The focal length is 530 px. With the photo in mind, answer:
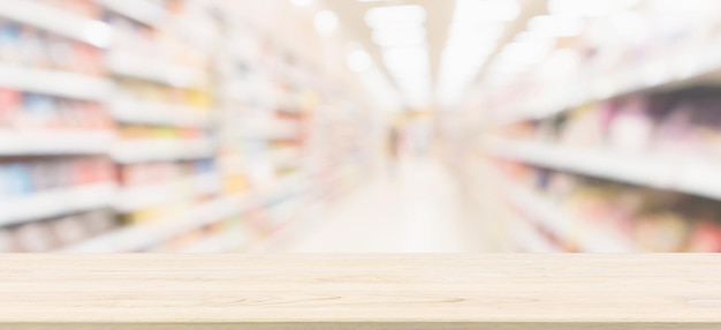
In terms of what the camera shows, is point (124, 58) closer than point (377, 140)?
Yes

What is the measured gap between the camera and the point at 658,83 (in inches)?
63.5

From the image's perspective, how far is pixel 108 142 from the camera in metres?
2.49

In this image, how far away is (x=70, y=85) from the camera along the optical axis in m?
2.21

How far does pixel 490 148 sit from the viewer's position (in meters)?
5.68

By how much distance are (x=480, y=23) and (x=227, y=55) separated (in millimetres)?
6040

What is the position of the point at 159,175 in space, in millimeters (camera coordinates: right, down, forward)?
(-1154, 63, 3021)

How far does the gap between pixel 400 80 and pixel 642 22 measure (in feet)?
53.0

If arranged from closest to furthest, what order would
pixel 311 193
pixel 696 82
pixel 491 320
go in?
pixel 491 320 < pixel 696 82 < pixel 311 193

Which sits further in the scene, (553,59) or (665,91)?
(553,59)

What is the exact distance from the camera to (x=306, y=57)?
22.0 ft

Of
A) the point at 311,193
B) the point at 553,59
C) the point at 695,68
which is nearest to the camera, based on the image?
the point at 695,68

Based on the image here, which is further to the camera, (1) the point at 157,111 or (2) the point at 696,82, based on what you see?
(1) the point at 157,111

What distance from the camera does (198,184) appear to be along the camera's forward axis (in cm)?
351

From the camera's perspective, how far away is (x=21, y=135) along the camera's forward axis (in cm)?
195

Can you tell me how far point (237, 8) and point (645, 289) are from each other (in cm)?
413

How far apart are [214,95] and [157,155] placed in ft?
3.04

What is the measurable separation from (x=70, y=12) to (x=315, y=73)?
503 cm

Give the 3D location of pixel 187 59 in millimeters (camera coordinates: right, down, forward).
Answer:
(-1101, -669, 3344)

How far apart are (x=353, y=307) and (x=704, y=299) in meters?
0.37

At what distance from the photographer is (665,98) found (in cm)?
195

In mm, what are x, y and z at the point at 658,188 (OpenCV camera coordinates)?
(1103, 87, 1950)

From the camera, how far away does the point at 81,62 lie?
2.31 m
